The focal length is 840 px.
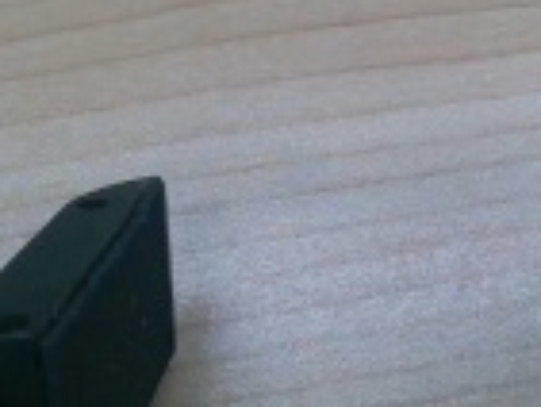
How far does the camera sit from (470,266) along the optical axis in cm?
11.4

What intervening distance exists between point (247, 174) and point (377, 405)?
38 mm

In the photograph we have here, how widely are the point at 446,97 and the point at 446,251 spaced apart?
0.03 m

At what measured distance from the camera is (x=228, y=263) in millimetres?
117

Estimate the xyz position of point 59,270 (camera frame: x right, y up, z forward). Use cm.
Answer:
(-1.8, -0.6, 7.5)

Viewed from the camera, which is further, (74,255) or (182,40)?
(182,40)

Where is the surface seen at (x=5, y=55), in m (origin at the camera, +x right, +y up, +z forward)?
(-0.042, 0.023, 0.136)

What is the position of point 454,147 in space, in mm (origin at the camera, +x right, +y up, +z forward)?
(28, 8, 122)

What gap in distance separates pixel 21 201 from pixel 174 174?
0.02m

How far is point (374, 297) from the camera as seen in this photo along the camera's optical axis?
0.11 meters

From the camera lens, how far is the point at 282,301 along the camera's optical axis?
0.372 ft

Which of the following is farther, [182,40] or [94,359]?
[182,40]

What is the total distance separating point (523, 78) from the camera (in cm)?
12.7

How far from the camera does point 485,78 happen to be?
128 mm

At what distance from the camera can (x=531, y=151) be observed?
4.77 inches

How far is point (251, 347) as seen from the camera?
111 mm

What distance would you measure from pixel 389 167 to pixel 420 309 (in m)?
0.02

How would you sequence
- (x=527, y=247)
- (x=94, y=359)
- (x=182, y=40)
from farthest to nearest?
1. (x=182, y=40)
2. (x=527, y=247)
3. (x=94, y=359)

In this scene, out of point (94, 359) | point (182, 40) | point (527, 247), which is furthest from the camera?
point (182, 40)

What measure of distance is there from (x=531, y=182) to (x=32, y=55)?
8.0 cm

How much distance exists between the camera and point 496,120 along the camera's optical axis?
0.12 metres
